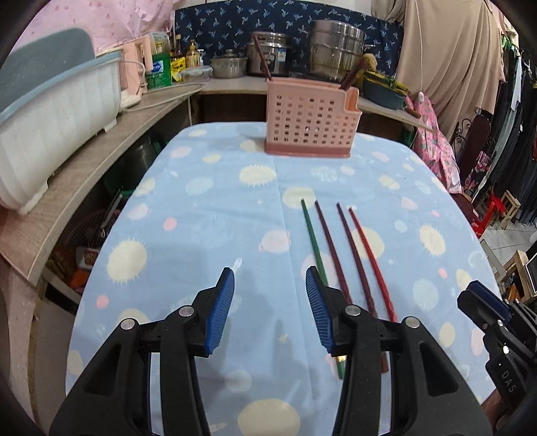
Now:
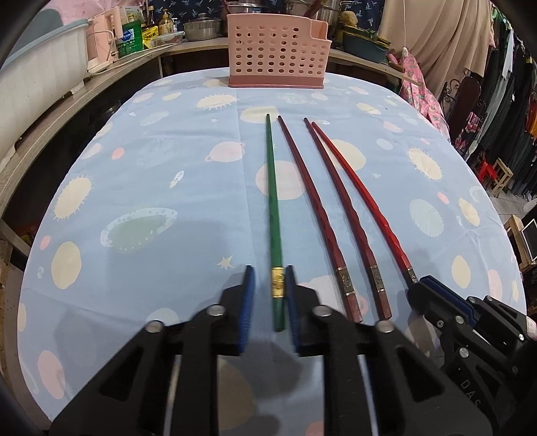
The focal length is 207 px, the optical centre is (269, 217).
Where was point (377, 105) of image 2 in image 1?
[396, 176]
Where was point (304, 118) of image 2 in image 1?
[337, 203]
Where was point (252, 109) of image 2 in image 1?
[292, 191]
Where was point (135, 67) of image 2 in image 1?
[168, 110]
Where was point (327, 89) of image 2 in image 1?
[354, 158]
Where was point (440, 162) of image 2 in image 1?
[446, 234]
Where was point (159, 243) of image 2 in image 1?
[230, 323]
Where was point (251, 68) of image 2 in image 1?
[288, 138]
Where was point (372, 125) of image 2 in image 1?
[391, 204]
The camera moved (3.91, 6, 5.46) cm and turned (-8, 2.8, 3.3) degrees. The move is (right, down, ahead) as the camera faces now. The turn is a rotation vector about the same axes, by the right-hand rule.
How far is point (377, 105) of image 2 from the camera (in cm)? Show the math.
In image 1: (396, 176)
Lens distortion: too large to triangulate
Estimated depth ≈ 31.9 cm
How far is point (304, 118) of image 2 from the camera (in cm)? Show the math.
In image 1: (337, 203)
Lens distortion: too large to triangulate
Estimated depth ≈ 24.3 cm
